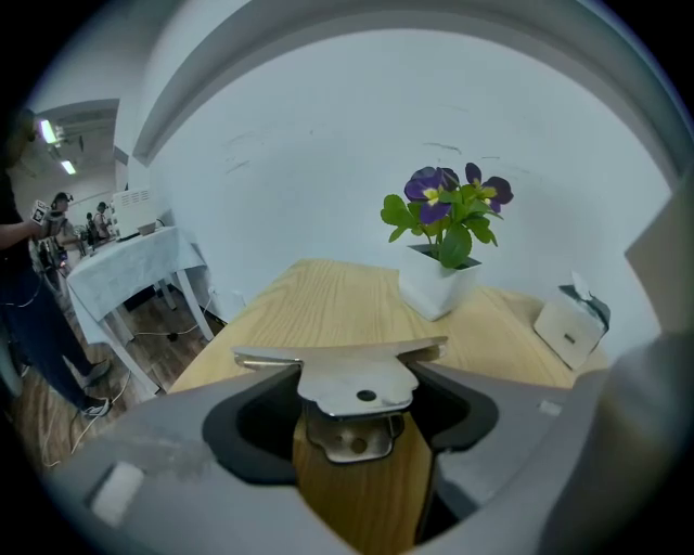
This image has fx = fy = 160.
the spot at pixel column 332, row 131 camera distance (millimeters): 305
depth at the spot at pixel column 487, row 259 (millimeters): 313
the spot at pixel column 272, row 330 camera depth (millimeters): 141
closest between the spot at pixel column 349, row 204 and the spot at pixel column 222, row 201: spot at pixel column 349, row 204
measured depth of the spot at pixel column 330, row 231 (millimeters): 422
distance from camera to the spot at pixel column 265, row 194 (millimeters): 437
